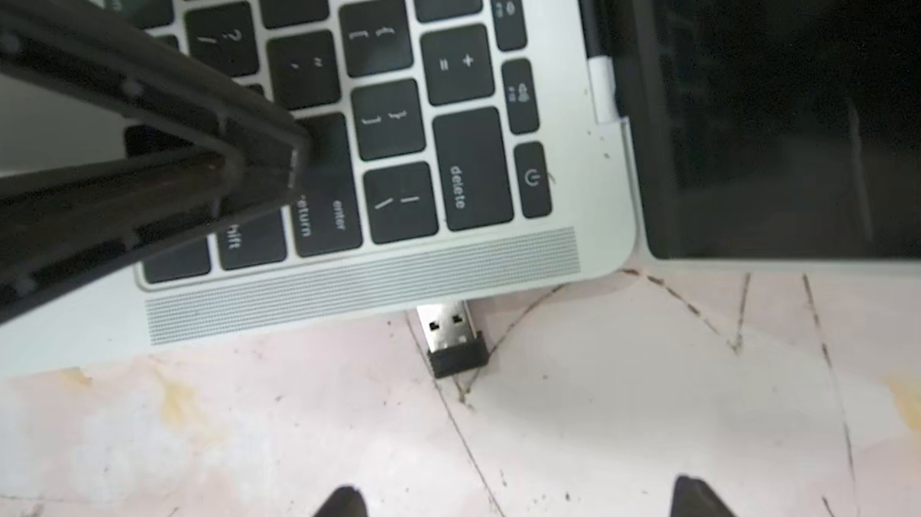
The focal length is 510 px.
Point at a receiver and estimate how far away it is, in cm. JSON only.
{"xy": [451, 339], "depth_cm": 12.8}
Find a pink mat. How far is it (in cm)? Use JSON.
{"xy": [661, 423], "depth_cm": 13.5}
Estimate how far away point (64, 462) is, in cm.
13.3
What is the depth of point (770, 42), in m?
0.087
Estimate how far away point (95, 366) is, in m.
0.133
